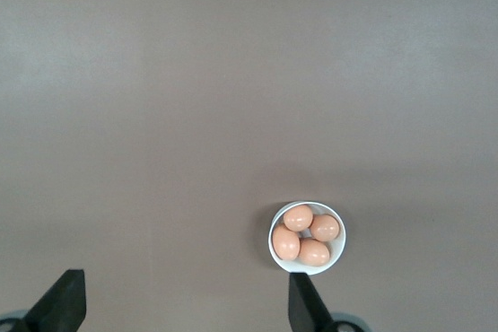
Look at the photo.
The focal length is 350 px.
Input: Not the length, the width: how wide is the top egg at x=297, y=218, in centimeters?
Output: Around 4.6 centimeters.
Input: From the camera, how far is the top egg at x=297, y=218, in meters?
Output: Around 0.520 meters.
